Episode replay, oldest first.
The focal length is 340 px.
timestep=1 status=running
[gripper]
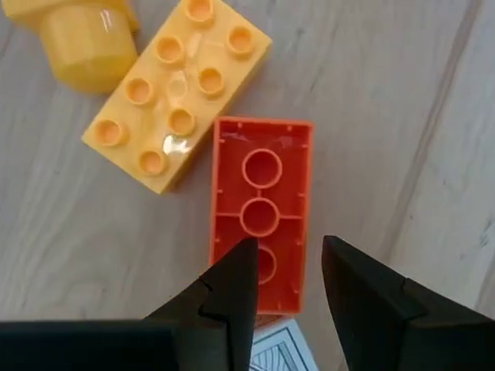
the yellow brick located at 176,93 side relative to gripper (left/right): Left.
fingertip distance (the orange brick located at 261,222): 12mm.
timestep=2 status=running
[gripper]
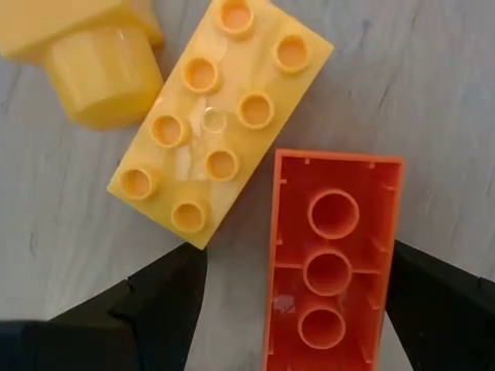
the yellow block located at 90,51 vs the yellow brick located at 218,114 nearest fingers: The yellow brick.
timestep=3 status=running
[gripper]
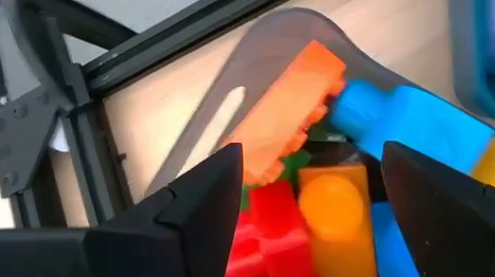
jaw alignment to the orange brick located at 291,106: 5mm to the left / 3mm up.
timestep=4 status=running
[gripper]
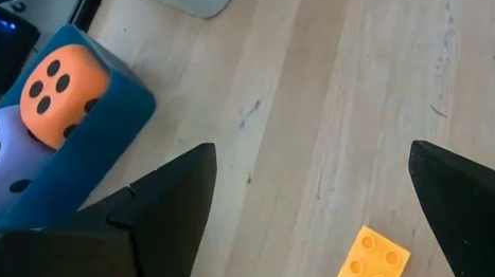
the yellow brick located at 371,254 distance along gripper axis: 67mm.
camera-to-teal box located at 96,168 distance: 334mm.
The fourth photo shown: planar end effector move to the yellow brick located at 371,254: 47mm to the right / 109mm down.
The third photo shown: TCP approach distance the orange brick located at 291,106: 33mm.
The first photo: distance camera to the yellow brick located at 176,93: 107mm.
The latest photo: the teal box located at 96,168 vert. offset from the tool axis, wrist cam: 128mm down.
